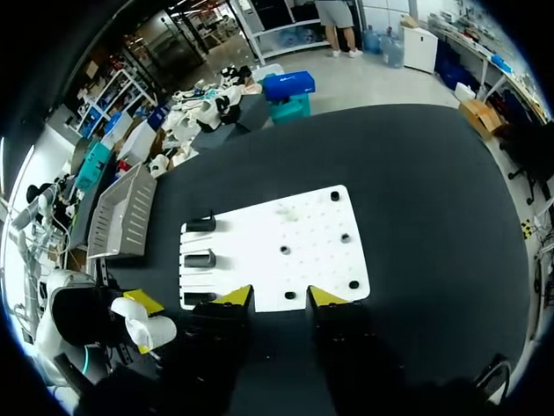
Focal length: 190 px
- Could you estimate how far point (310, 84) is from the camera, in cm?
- 104 cm or so.
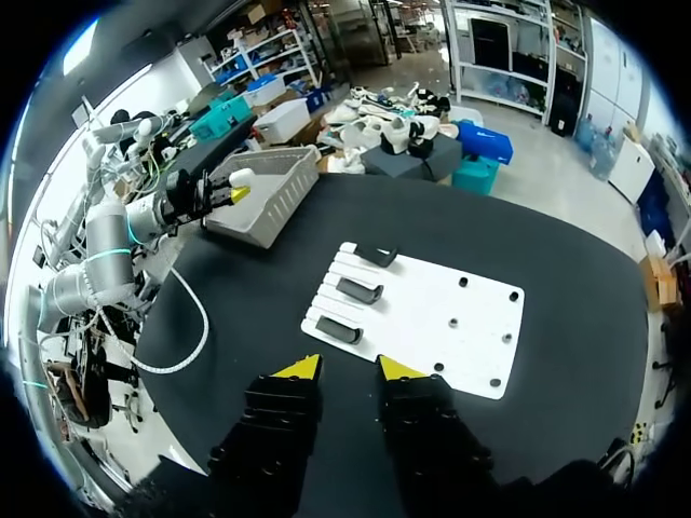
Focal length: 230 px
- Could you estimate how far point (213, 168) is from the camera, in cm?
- 102 cm or so.
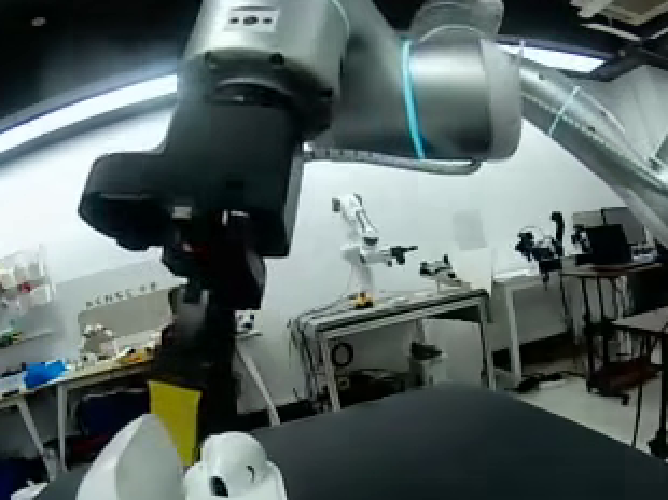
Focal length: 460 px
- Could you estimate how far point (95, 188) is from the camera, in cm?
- 20 cm or so.
